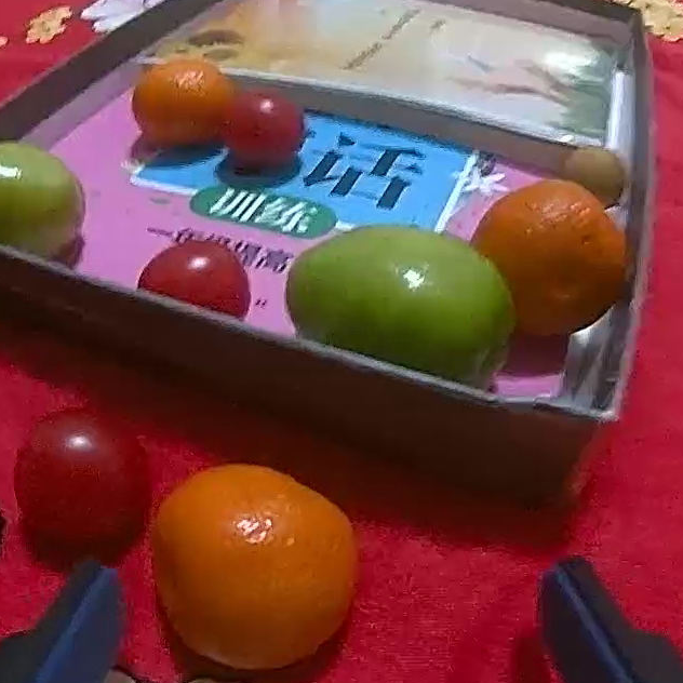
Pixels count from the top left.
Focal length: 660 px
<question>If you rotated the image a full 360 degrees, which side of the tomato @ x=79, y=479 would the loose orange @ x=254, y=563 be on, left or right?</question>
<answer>right</answer>
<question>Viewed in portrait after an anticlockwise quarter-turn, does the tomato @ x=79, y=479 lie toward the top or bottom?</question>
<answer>bottom</answer>
